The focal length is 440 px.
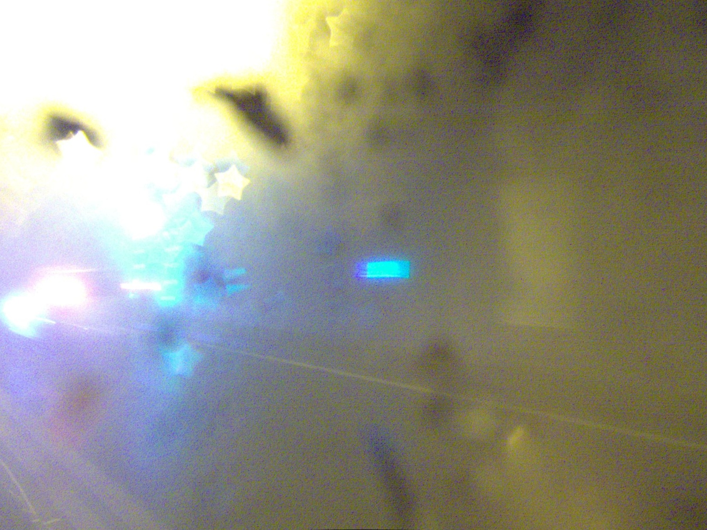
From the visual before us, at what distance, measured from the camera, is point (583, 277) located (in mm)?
5699

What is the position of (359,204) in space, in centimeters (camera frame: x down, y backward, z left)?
(-111, -834, -13)

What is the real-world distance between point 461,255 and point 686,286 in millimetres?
2918

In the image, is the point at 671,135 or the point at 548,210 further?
the point at 548,210

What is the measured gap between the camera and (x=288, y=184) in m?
9.66

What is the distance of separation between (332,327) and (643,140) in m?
5.84

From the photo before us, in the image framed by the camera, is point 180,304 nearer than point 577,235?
No

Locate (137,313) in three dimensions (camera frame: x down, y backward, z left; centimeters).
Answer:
(72, -688, 332)

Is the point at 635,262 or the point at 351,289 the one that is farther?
the point at 351,289

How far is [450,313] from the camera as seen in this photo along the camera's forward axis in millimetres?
6955

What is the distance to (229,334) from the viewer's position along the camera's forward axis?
10.7m

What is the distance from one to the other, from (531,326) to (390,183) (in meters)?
3.37

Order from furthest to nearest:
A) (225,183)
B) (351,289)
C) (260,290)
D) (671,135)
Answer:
(225,183) → (260,290) → (351,289) → (671,135)

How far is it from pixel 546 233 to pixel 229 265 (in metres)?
8.02

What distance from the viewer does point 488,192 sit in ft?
21.7

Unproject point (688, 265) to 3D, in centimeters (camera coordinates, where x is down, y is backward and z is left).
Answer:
(0, -496, -385)

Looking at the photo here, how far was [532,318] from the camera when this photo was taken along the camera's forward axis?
6126mm

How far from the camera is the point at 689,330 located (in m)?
4.87

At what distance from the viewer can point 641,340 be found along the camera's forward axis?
518 centimetres

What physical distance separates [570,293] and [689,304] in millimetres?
1299

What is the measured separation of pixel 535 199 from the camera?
615 cm

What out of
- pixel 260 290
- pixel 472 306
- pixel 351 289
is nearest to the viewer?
pixel 472 306

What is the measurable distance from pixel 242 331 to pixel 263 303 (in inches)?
33.3
